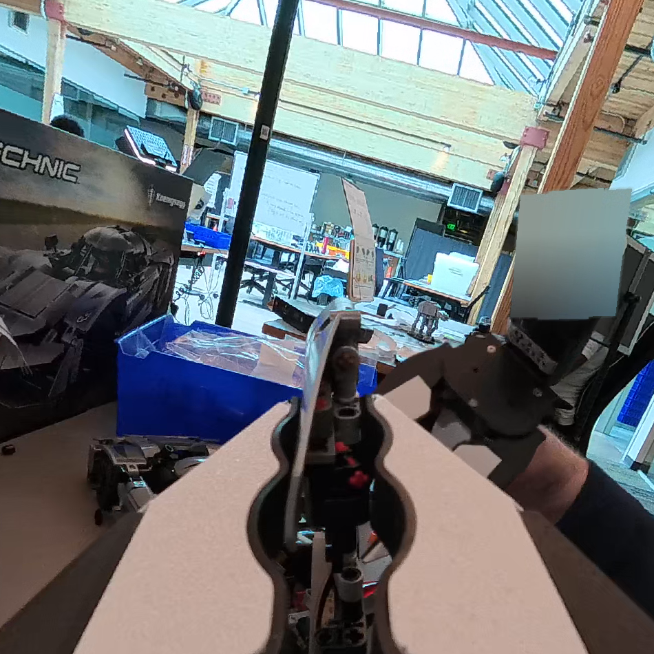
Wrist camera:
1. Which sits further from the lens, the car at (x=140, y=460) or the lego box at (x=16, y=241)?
The lego box.
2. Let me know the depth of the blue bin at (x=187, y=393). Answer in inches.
21.2 in.
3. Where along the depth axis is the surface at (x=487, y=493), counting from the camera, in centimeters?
9.3 cm.
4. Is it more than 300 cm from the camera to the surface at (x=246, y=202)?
No.
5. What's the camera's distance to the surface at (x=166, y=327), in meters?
0.698 m.
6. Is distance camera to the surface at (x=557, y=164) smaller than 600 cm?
Yes.
